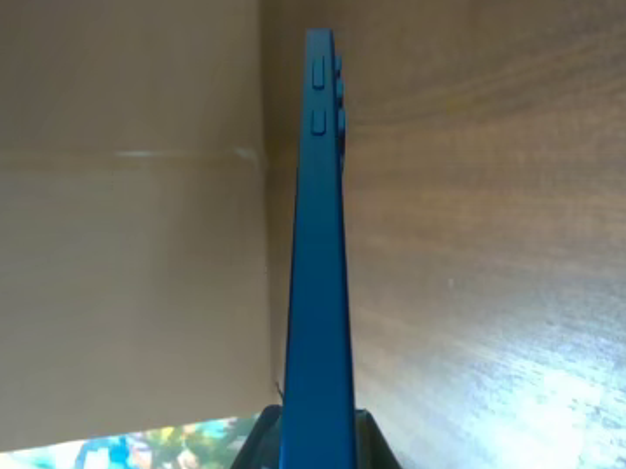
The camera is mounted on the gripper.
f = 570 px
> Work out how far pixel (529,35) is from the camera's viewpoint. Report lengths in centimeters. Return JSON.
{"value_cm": 34.8}
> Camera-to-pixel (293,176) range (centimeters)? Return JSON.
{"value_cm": 74.0}
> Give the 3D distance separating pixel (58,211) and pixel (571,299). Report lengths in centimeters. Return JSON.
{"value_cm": 66.8}
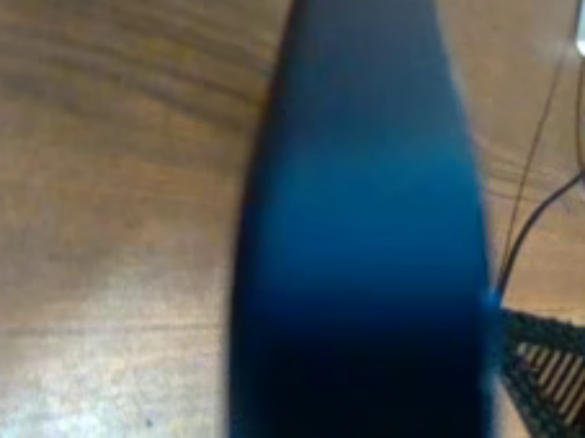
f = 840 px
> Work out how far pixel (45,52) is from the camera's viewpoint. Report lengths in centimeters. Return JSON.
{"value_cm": 23.0}
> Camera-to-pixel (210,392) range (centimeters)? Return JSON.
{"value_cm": 30.8}
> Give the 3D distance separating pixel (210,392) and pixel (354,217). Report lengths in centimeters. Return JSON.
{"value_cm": 26.1}
